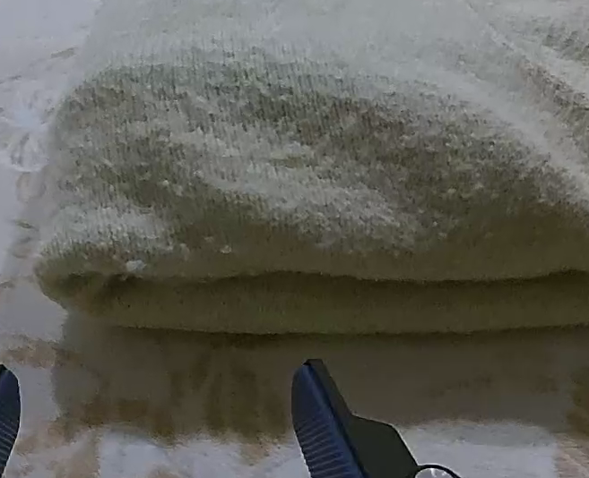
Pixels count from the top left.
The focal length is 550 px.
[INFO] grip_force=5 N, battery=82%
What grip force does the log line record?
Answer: 5 N
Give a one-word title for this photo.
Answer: Folded
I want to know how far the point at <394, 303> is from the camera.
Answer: 17.3 cm.
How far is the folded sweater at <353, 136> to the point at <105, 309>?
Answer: 9.4 cm.
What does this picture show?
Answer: A folded piece of pale, greyish-beige knitted fabric lies on a light, patchy surface, with dark gripper fingertips at the bottom of the view.
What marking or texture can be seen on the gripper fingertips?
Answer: They have a row of fine parallel ridges.
